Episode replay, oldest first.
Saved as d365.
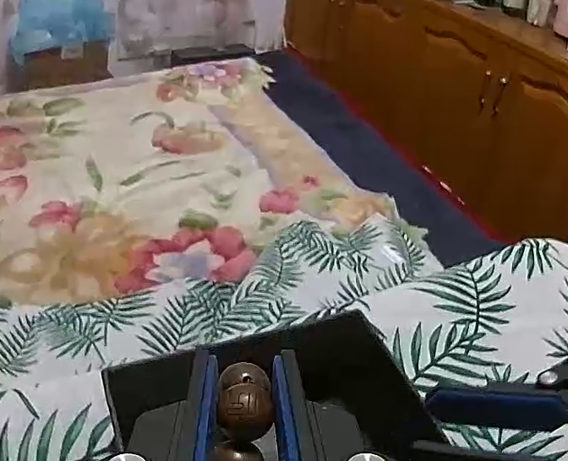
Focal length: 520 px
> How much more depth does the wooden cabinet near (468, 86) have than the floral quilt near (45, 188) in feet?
2.0
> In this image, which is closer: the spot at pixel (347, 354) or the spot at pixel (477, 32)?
spot at pixel (347, 354)
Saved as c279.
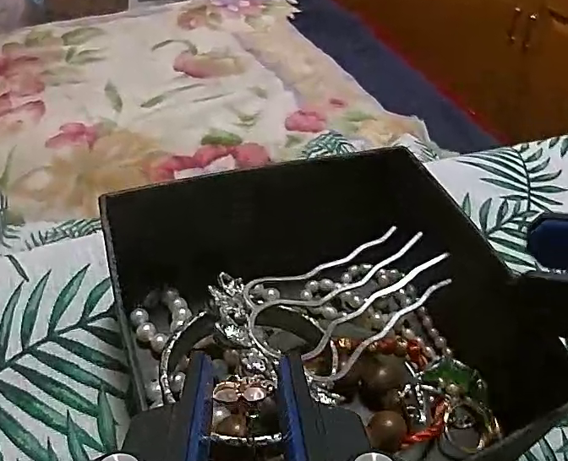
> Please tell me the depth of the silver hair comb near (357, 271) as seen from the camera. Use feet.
0.7
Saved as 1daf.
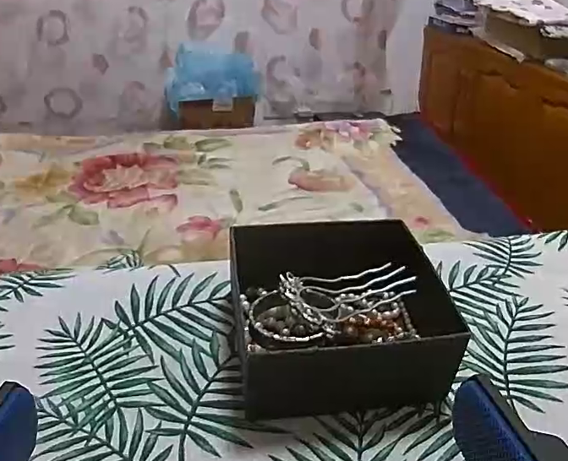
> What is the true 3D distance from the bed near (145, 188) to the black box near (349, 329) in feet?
3.0
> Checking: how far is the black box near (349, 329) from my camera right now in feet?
1.1
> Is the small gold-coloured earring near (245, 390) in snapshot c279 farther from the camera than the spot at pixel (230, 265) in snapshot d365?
no
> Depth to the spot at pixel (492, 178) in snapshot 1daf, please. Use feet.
6.3
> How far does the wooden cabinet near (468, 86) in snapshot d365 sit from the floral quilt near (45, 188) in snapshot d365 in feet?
4.0
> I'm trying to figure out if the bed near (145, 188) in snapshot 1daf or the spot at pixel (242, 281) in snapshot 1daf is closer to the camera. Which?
spot at pixel (242, 281) in snapshot 1daf
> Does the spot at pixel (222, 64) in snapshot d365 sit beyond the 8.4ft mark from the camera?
no
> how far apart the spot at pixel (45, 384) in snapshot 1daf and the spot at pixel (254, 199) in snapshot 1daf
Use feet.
2.9
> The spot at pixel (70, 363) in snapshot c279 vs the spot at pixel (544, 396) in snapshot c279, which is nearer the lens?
spot at pixel (544, 396) in snapshot c279
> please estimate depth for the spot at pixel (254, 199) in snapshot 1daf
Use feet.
3.8
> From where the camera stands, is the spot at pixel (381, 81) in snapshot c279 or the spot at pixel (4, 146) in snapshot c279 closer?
spot at pixel (4, 146) in snapshot c279
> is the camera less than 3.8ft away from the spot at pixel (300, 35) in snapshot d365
no
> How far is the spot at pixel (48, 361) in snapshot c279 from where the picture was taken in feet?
0.6
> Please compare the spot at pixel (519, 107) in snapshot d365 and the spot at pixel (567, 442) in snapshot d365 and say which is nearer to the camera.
spot at pixel (567, 442) in snapshot d365
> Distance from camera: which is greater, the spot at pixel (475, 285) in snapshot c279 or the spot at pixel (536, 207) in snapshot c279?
spot at pixel (536, 207) in snapshot c279
